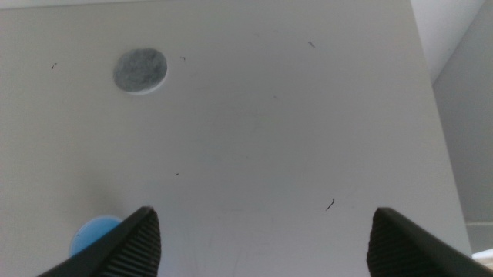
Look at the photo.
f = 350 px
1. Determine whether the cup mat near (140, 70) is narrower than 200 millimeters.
yes
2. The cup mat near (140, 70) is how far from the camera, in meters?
0.573
